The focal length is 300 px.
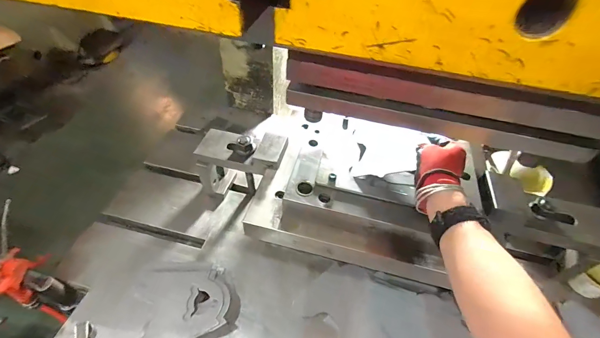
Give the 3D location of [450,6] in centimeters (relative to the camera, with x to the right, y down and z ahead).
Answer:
(7.7, -8.4, 15.4)

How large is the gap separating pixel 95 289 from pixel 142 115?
1999mm

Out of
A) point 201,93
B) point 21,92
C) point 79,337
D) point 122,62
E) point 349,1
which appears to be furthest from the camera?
point 201,93

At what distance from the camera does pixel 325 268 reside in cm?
58.0

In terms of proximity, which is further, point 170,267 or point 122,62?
point 122,62

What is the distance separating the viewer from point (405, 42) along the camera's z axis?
0.561 ft

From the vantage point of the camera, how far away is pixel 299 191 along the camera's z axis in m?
0.487

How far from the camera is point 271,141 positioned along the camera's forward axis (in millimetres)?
589

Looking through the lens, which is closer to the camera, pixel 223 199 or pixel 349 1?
pixel 349 1

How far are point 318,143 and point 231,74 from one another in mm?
413

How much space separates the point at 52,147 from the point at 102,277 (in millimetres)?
1839

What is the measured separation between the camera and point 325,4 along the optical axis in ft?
0.544

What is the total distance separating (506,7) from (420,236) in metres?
0.353

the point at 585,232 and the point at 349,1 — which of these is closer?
the point at 349,1

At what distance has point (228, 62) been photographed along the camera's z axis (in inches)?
31.95

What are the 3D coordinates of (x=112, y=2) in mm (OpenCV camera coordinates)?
(-122, -108, 194)

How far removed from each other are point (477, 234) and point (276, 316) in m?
0.374

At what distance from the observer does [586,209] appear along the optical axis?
531 millimetres

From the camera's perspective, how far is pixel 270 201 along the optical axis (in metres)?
0.528

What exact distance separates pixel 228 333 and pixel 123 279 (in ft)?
0.709

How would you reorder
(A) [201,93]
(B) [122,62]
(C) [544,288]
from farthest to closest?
(A) [201,93] > (B) [122,62] > (C) [544,288]

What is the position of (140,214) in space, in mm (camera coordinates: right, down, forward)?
(-364, 103, 681)

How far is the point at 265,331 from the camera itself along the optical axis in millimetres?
525
